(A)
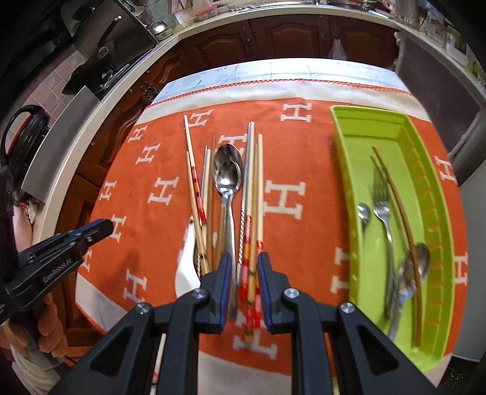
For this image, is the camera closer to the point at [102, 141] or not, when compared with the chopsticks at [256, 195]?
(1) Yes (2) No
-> 2
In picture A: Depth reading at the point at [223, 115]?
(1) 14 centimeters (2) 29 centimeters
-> 2
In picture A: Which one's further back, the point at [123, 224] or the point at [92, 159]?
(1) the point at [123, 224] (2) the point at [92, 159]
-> 2
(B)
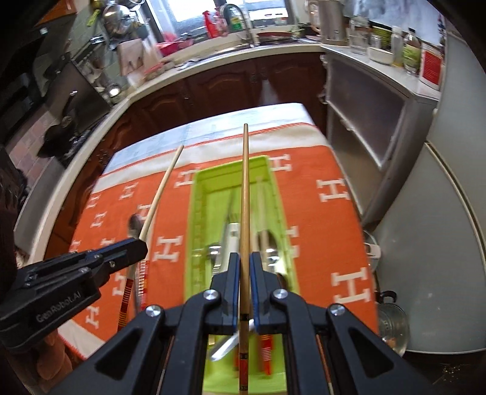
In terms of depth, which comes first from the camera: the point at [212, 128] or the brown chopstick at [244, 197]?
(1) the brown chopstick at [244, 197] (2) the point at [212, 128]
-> 1
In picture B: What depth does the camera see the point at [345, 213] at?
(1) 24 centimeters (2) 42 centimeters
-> 1
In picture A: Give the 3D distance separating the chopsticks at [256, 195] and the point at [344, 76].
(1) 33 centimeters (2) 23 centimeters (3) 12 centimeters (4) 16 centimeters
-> 1
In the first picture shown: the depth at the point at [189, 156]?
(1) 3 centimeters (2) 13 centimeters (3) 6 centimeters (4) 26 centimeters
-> 4
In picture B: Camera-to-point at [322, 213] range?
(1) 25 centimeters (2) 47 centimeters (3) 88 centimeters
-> 1
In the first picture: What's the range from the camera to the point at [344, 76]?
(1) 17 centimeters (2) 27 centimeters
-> 2
